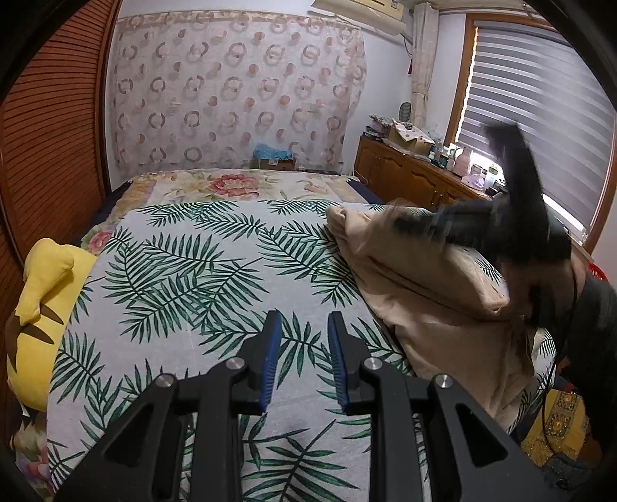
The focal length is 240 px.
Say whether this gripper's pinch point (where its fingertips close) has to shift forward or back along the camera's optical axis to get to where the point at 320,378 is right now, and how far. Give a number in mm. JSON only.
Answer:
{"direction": "forward", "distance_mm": 49}

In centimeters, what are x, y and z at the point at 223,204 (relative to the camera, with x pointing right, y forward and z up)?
(-14.7, 39.9, 9.4)

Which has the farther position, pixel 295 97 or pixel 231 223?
pixel 295 97

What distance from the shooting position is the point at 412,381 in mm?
70

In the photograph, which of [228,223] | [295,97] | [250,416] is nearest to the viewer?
[250,416]

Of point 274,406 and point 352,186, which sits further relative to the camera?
point 352,186

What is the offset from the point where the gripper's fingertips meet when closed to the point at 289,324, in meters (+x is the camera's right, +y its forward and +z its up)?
(-0.016, 0.090, -0.030)

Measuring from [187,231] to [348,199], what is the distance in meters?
1.052

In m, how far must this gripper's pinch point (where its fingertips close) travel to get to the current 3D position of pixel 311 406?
0.086

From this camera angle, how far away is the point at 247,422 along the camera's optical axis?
138 millimetres

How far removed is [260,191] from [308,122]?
118.8 cm

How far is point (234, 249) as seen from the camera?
0.301 metres

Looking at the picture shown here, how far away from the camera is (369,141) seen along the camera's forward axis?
6.702 feet

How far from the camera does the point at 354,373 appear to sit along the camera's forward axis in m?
0.075

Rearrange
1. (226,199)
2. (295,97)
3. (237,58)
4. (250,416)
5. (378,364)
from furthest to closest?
(295,97) → (237,58) → (226,199) → (250,416) → (378,364)

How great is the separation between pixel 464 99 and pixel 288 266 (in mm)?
2198

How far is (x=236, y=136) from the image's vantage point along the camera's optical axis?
179.7cm

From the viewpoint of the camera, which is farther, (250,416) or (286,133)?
(286,133)

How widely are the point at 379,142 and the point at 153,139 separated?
2013 mm

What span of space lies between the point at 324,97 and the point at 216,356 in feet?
7.296

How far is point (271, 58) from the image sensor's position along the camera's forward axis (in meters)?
1.454

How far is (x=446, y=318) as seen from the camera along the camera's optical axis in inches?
8.53

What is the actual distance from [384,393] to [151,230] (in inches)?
14.19

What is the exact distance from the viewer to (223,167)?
6.297 feet

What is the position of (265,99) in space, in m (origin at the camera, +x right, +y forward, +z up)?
(-0.348, 1.683, 1.334)

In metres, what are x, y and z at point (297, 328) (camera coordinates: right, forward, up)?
(-0.008, 0.219, -0.068)

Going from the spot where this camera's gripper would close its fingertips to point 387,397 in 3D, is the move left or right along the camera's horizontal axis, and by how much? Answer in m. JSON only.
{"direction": "right", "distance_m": 0.025}
